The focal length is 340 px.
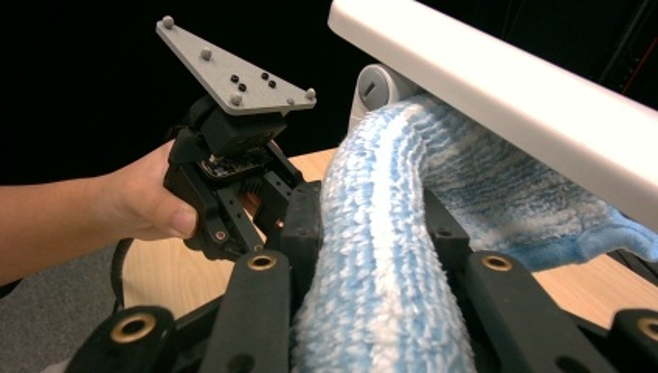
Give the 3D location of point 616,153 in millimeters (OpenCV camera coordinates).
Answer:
(66, -8, 77)

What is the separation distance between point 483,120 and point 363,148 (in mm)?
36

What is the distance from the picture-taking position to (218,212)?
0.201 m

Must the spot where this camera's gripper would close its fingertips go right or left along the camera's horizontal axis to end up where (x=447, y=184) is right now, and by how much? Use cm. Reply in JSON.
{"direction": "right", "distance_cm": 3.3}

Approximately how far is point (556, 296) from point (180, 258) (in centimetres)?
46.6

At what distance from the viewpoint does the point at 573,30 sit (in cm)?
141.1

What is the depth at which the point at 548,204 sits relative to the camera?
0.118m

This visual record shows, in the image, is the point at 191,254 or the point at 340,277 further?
the point at 191,254

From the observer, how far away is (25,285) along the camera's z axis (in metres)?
1.096

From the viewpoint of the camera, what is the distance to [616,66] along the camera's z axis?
5.504ft

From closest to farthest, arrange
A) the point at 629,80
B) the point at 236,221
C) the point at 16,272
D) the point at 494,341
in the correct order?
the point at 494,341 < the point at 236,221 < the point at 16,272 < the point at 629,80

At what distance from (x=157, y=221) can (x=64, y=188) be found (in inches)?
4.47

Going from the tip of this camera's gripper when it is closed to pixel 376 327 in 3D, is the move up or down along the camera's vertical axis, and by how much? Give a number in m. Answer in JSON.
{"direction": "down", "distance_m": 0.017}

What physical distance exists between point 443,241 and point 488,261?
1.0 centimetres

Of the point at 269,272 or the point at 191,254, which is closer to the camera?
the point at 269,272

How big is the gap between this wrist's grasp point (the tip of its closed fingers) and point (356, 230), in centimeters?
4.0

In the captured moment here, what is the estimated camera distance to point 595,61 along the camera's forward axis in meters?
1.593

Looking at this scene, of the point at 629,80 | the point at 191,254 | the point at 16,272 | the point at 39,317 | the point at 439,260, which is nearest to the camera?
the point at 439,260

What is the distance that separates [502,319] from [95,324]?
4.164ft

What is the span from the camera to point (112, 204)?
23.1 centimetres

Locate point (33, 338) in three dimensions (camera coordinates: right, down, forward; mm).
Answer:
(-847, 436, 964)

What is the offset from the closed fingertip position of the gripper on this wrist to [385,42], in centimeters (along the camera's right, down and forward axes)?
(1.0, -5.5, 0.1)

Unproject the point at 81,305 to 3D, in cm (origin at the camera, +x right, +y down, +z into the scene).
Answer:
(-78.0, 37.6, 105.6)

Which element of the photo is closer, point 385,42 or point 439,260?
point 439,260

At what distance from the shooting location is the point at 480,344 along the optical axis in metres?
0.063

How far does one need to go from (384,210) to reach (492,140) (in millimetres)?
57

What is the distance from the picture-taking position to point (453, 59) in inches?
3.93
